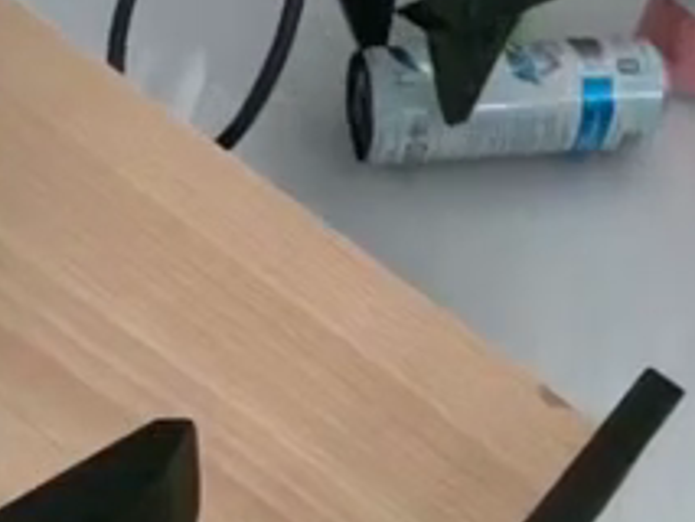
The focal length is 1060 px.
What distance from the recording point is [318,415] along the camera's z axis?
285 millimetres

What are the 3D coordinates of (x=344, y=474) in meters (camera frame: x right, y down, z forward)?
(-0.001, 0.056, 0.275)

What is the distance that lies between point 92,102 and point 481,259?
22.7 cm

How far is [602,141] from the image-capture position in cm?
52.6

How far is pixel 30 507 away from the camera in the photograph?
0.276 ft

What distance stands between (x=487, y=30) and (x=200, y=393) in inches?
7.92

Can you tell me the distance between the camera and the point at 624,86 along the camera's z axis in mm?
508

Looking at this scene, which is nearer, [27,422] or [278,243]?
[27,422]

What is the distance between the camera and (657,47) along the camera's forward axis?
578mm

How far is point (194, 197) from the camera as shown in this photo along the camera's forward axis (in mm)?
327

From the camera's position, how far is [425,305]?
1.020ft

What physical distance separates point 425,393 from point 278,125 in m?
0.286

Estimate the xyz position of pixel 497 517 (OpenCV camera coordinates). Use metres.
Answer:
(0.039, 0.067, 0.272)

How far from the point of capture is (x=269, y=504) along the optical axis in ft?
0.880

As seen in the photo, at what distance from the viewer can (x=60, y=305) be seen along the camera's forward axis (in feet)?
0.976

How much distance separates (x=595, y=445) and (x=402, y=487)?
0.183ft

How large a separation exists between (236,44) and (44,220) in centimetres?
29.1

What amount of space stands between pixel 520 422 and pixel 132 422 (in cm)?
10.5

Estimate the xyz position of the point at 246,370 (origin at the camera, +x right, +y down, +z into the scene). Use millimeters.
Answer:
(-27, 30, 291)
